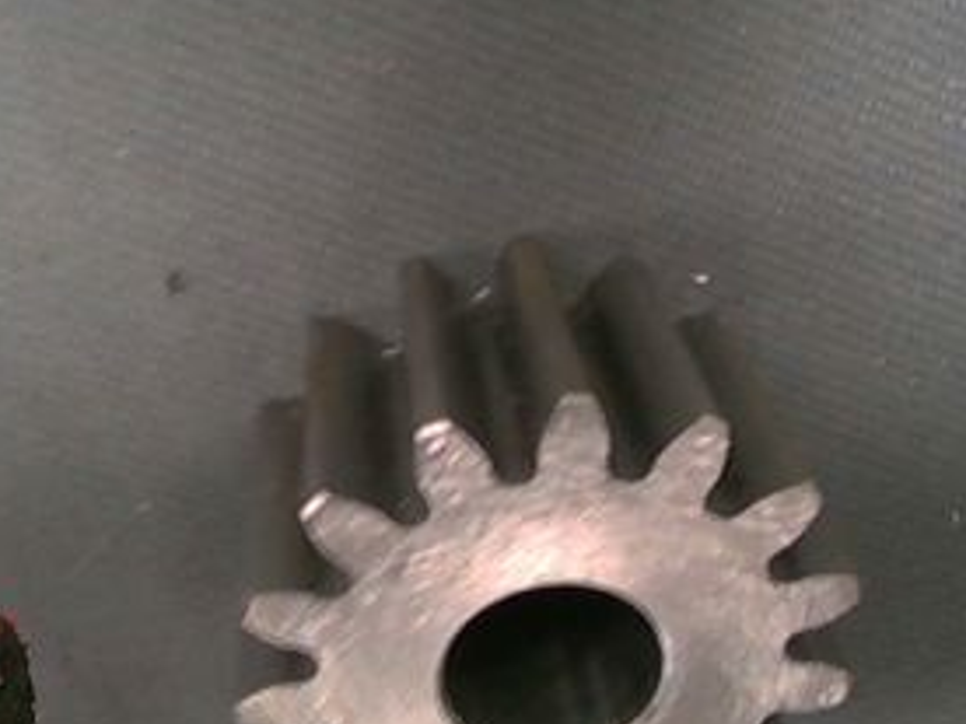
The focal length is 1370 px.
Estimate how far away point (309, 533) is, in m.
0.091
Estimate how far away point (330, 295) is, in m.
0.103
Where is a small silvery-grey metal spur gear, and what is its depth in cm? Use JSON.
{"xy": [484, 701], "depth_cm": 9.5}
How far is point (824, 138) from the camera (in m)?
0.101
